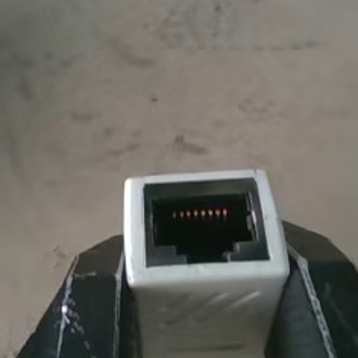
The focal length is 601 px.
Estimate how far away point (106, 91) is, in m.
0.15
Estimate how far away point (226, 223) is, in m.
0.09
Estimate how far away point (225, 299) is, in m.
0.08
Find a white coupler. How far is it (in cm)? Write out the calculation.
Pixel: (203, 266)
Edge pixels: (128, 284), (287, 274)
Span in the image = √((287 − 128)² + (284 − 274)²) = 159 px
Real span ≈ 2.1 cm
Depth = focal length × real span / span in the image = 601 × 2.1 / 159 = 7.9 cm
